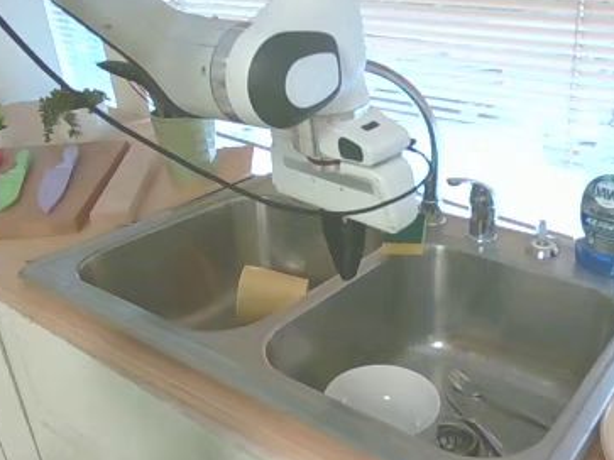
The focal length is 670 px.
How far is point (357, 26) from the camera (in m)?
0.651
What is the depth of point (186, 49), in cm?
60.3
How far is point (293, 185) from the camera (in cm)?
78.0
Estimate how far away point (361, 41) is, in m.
0.661
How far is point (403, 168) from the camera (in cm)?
68.6
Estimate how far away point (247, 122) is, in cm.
60.1
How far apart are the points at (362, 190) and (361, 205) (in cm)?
1.9
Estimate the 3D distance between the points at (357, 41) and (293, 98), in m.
0.111
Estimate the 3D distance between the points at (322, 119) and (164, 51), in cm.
15.7
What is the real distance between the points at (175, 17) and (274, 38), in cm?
11.5
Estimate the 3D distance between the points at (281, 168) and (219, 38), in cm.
21.6
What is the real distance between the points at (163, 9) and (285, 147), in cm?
20.7
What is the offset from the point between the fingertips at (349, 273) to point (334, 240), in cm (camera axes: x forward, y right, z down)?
-2.6, -1.6, -3.9
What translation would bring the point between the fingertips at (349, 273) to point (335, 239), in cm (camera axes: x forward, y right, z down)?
-2.9, -1.3, -4.1
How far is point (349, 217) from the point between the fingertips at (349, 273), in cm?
9.3
